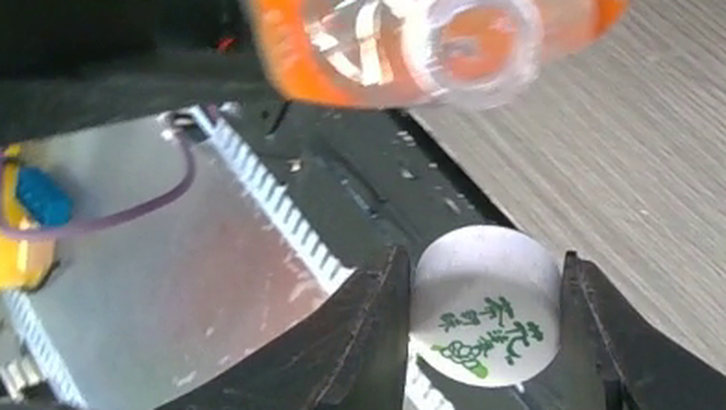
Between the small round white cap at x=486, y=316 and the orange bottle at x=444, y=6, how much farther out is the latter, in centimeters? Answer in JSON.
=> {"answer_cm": 4.5}
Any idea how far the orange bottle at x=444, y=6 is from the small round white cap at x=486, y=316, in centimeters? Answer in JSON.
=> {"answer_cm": 8.1}
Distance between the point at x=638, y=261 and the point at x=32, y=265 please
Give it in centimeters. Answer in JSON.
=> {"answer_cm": 61.3}
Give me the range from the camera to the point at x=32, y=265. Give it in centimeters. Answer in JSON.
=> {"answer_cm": 80.4}
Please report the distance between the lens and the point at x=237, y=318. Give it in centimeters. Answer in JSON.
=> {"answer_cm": 61.1}
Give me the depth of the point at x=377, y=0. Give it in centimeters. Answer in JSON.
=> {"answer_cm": 20.4}
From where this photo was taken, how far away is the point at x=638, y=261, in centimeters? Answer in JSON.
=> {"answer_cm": 37.1}
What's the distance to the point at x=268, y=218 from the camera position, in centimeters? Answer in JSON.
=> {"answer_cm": 56.9}
